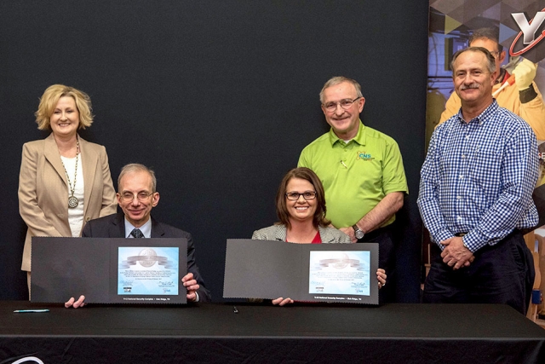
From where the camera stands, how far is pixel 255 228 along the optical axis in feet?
12.6

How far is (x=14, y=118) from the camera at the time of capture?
3764mm

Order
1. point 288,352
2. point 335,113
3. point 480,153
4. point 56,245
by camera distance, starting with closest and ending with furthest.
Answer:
1. point 288,352
2. point 56,245
3. point 480,153
4. point 335,113

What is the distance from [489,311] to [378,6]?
86.7 inches

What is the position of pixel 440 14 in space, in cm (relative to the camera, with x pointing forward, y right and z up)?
(357, 100, 99)

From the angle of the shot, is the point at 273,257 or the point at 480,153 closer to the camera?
the point at 273,257

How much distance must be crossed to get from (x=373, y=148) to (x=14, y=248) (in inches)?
91.2

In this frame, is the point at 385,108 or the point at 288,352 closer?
the point at 288,352

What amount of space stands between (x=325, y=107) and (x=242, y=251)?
140 centimetres

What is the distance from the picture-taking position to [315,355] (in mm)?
1815

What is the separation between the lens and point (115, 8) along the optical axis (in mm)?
3762

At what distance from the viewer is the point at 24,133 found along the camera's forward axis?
12.4ft

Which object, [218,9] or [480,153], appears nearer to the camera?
[480,153]

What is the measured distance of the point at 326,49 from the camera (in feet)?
12.4

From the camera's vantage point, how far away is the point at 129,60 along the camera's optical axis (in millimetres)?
3775

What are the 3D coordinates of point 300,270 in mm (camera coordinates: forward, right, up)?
(2203, 101, -324)

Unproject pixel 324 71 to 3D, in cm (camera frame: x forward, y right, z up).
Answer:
(378, 32, 69)

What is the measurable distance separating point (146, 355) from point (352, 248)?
2.71 ft

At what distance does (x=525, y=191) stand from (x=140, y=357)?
1874 mm

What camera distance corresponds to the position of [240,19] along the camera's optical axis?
377 cm

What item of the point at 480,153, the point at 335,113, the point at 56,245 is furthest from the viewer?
the point at 335,113

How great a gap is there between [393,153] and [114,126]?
5.70ft

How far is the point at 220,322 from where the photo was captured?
1.99 meters
